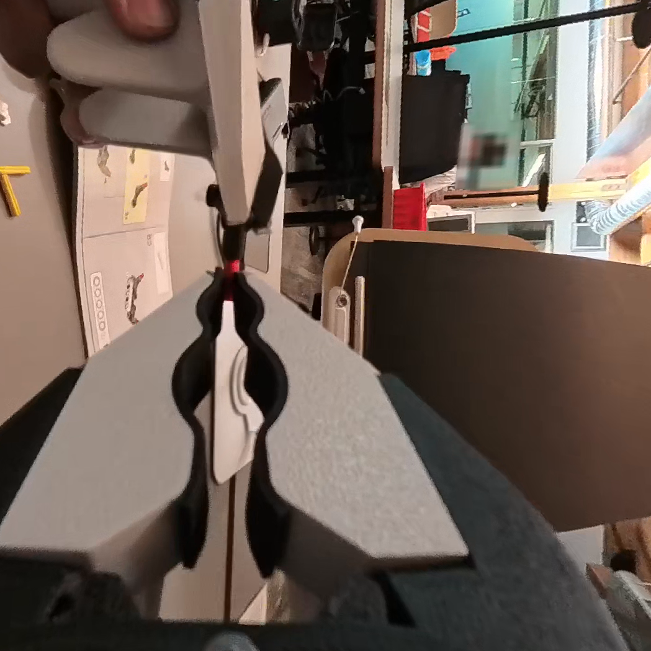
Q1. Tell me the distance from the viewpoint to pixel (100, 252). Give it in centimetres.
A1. I'd estimate 32.9 centimetres.

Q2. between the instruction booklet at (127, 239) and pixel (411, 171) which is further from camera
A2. I'd go with pixel (411, 171).

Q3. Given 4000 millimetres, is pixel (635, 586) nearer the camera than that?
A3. No

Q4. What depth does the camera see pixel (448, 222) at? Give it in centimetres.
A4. That's 376.1 centimetres.

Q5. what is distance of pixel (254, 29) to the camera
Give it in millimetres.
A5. Roughly 629 millimetres from the viewpoint.

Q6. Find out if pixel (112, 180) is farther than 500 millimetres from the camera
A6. No

